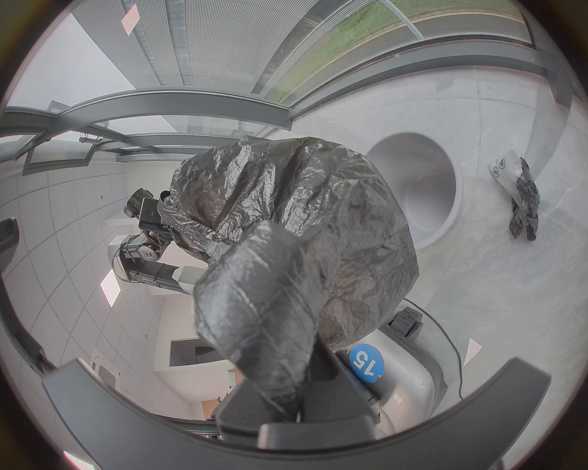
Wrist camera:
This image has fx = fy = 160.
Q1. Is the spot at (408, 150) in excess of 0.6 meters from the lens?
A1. nope

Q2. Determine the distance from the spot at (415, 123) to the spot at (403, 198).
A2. Roughly 0.253 meters in a straight line.

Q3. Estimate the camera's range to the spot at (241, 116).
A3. Depth: 0.898 meters.

